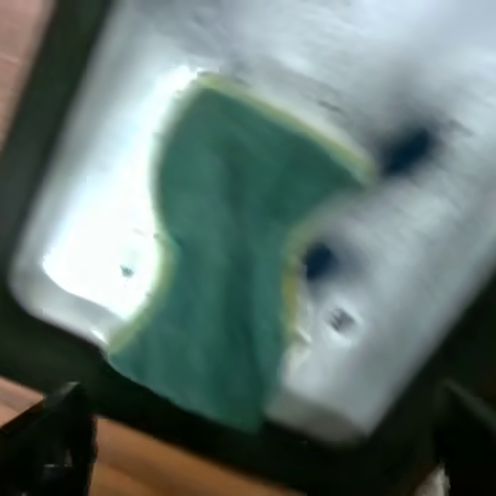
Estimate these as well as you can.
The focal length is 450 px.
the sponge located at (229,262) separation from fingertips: 2.7 in
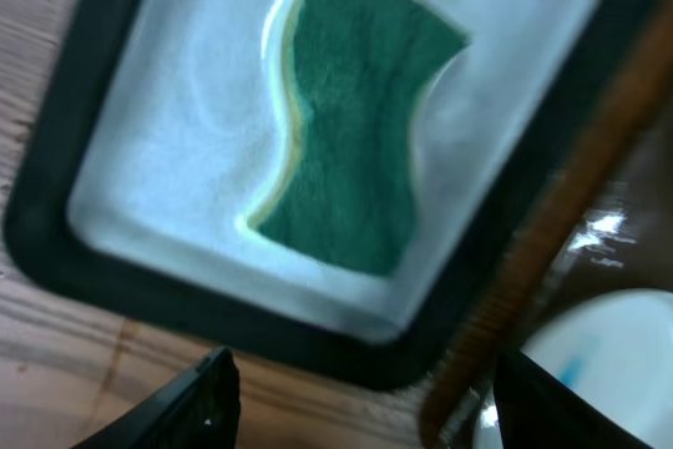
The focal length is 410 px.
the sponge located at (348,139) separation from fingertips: 3.8 in
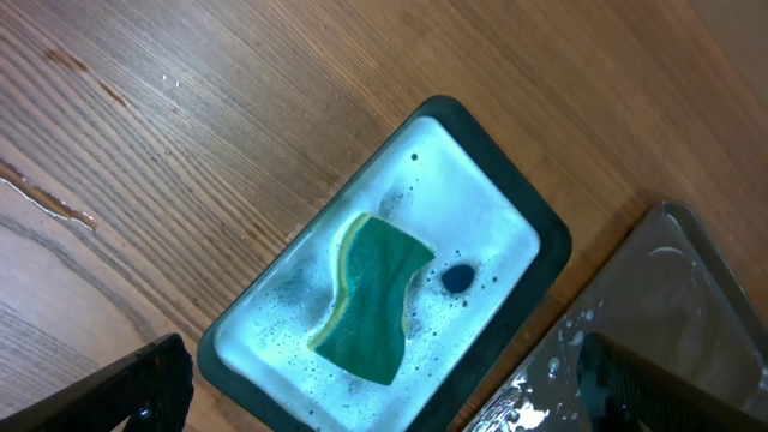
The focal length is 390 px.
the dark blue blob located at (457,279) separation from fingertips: 10.0 in
